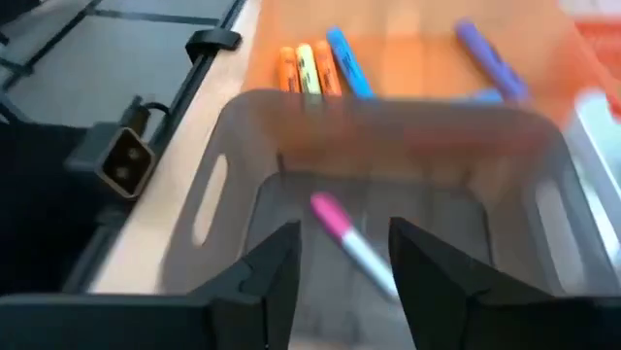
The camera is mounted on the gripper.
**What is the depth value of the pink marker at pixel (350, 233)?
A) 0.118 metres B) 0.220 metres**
B)

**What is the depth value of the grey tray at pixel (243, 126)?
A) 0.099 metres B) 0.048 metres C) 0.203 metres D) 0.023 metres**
C)

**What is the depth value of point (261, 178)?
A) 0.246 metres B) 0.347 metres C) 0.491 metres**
A)

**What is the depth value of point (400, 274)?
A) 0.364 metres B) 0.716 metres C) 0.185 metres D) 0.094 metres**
D)

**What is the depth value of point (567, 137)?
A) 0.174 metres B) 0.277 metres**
A)

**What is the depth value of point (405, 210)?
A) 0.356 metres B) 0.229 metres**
B)

